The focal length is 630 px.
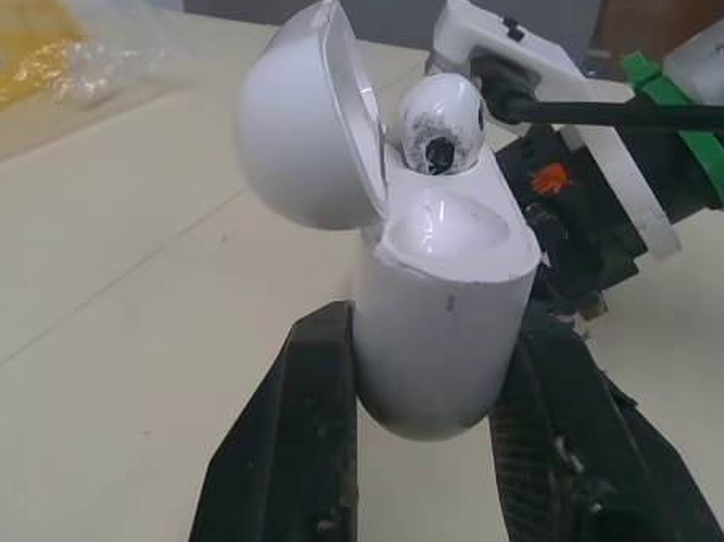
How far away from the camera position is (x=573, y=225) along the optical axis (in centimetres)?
20.1

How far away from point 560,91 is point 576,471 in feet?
0.476

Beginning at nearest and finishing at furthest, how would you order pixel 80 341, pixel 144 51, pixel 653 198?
pixel 653 198
pixel 80 341
pixel 144 51

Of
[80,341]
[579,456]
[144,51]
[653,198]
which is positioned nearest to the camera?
[579,456]

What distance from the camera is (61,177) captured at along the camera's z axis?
38.0 centimetres

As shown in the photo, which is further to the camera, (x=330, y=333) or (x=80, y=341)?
(x=80, y=341)

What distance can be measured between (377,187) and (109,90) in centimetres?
45.2

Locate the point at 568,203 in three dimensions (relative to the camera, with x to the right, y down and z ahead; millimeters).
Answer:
(65, -21, 197)

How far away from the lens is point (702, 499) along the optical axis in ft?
0.201

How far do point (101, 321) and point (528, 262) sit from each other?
0.241 meters

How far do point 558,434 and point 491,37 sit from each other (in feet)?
0.465

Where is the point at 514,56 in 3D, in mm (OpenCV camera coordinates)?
(43, -61, 177)

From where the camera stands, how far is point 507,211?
76mm

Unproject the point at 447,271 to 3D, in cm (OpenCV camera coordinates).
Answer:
(0.9, 0.0, 6.7)

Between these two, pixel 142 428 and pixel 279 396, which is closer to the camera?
pixel 279 396

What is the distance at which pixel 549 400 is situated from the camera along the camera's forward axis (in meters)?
0.067

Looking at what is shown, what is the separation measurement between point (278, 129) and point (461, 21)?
0.431ft

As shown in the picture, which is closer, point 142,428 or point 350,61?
point 350,61

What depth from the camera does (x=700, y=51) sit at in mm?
196

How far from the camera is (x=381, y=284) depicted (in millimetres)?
70

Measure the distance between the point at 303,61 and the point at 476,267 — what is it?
0.094ft

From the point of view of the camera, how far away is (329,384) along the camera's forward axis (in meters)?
0.069

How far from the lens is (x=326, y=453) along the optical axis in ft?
0.202
